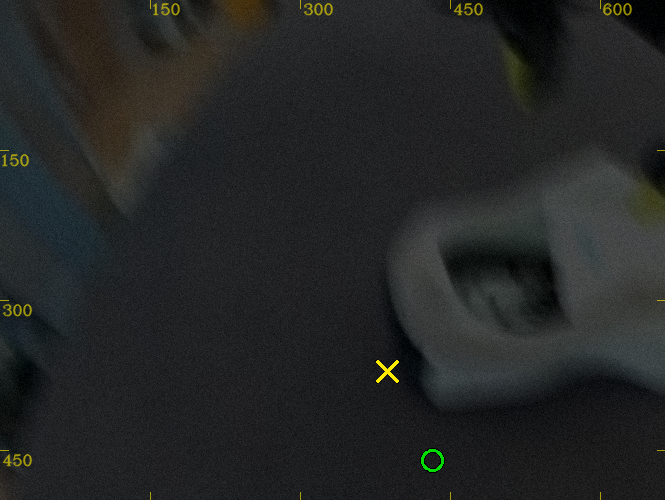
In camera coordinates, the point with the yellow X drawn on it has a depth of 34.7 centimetres.
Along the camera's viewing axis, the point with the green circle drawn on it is 31.0 centimetres out.
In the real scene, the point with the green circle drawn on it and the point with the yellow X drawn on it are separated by 6.6 centimetres, point to point.
